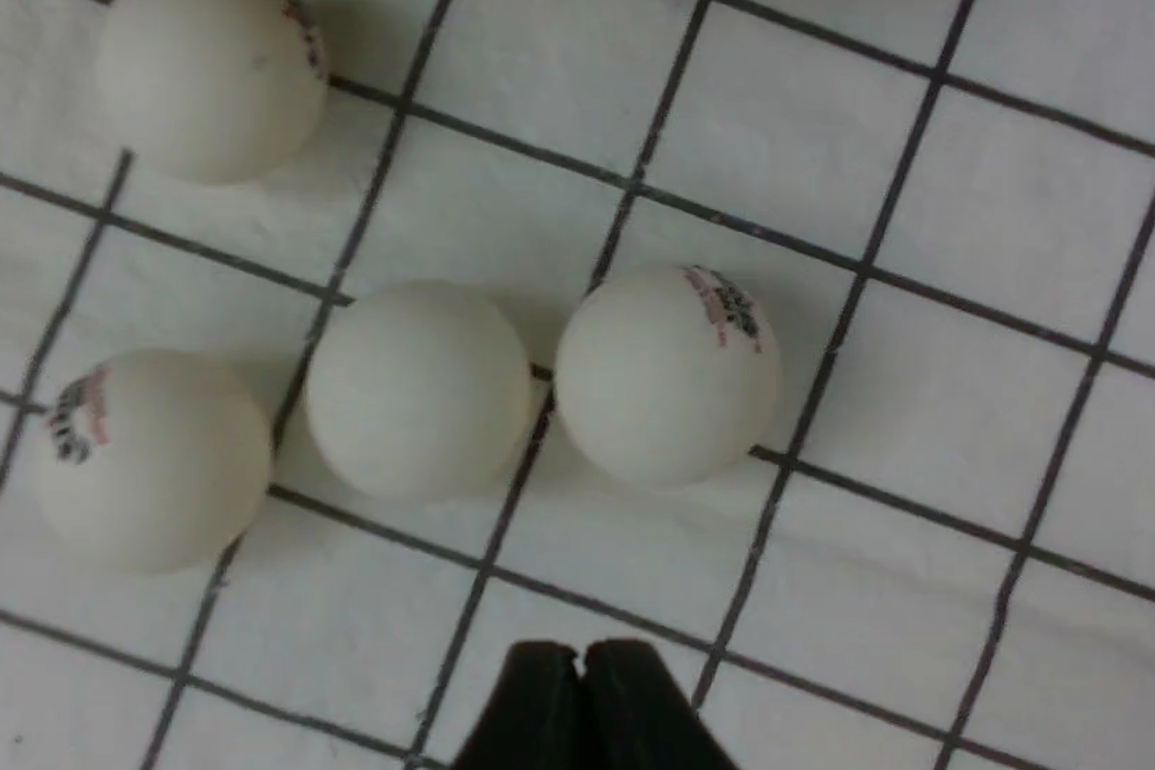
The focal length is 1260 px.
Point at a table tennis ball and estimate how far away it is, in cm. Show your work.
Location: (208, 65)
Edges: (110, 119), (310, 19)
Size in the image = √((310 − 110)² + (119 − 19)²) = 224 px
Physical size ≈ 3.9 cm
Distance = focal length × physical size ÷ size in the image = 1260 × 3.9 ÷ 224 = 21.9 cm
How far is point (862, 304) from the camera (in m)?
0.245
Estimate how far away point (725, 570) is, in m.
0.245
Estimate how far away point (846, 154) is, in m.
0.245
